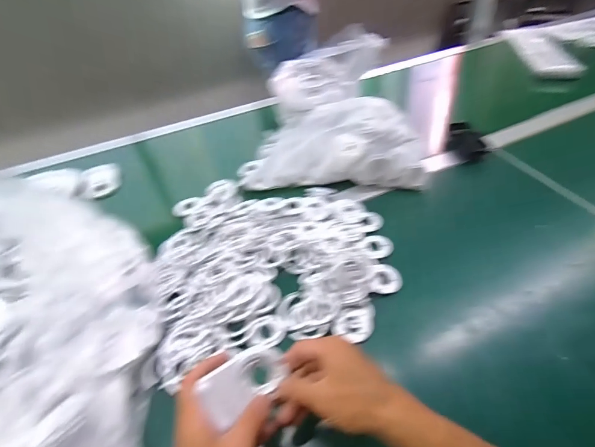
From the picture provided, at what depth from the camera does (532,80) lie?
965mm

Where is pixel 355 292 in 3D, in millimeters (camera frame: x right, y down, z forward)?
(78, 92, 446)

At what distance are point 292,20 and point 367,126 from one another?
888 millimetres

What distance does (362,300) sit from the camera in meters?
0.443

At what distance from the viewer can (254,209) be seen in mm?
575

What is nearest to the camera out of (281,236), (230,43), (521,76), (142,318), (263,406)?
(263,406)

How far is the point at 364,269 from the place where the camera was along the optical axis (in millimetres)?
466

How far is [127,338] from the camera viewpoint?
1.377 ft

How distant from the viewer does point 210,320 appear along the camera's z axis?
451 mm

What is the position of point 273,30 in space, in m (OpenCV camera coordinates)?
(-0.087, -0.724, 1.269)

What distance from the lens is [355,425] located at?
11.20 inches

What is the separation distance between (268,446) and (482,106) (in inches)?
48.63

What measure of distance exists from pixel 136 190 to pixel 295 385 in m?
1.722

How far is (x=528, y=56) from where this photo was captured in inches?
37.96

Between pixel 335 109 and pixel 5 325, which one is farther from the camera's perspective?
pixel 335 109

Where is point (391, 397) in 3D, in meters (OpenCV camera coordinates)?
(0.082, 0.150, 0.285)

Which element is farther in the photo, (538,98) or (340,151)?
(538,98)

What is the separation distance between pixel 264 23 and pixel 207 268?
111.2 cm

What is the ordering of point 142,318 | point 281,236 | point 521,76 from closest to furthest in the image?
point 142,318 < point 281,236 < point 521,76

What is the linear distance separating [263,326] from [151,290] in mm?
170

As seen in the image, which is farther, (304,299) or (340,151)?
(340,151)

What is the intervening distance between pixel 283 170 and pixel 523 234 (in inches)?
16.85

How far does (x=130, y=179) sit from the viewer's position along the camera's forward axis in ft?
5.809
